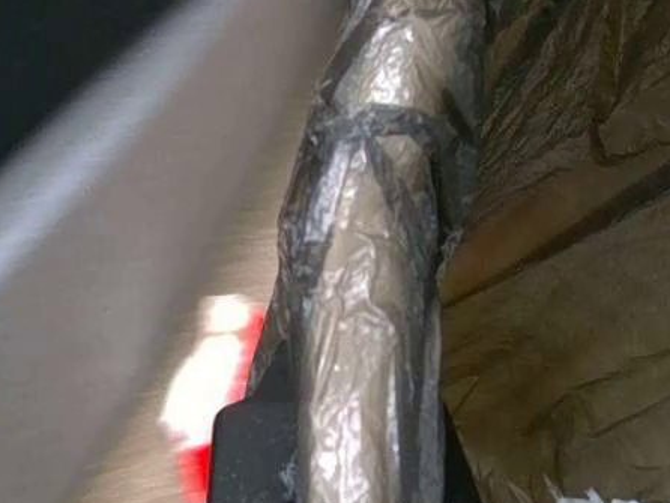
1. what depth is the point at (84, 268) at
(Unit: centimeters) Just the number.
51.9
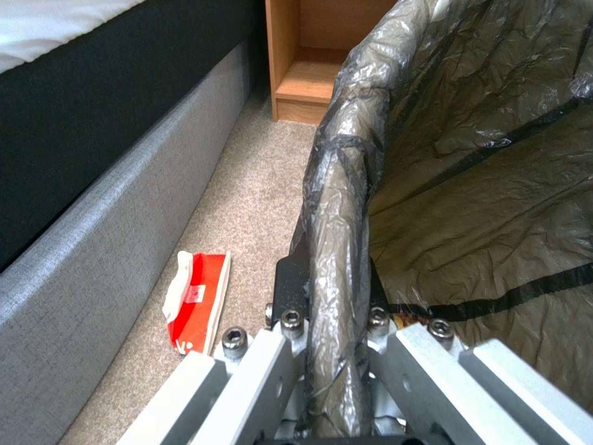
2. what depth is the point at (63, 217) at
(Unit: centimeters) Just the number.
43.4
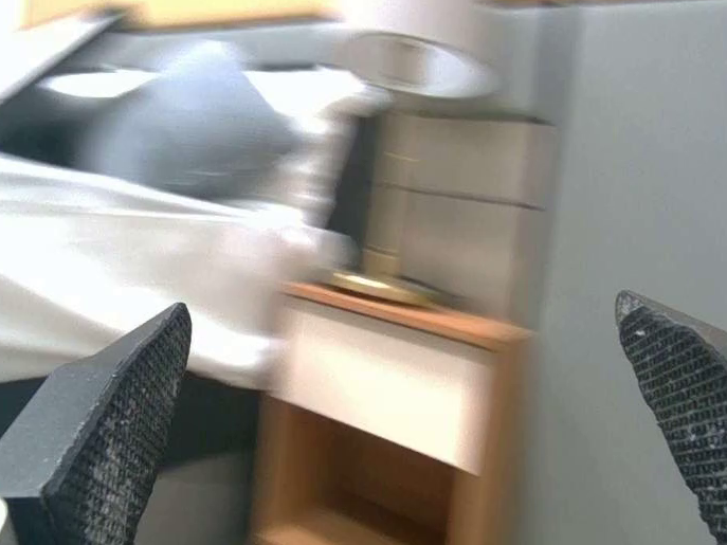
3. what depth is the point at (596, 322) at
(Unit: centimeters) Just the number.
96.2
